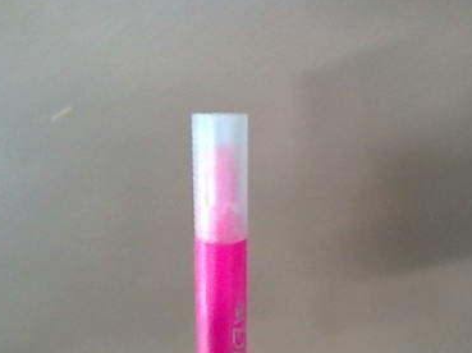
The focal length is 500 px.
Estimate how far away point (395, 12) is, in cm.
18.2
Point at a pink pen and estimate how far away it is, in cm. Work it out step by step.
Location: (219, 298)
Edge pixels: (196, 320), (247, 320)
Size in pixels = 247 - 196 = 51 px
True size: about 1.5 cm
Depth = focal length * true size / size in pixels = 500 * 1.5 / 51 = 14.7 cm
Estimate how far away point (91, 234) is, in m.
0.264
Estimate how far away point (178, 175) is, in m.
0.235
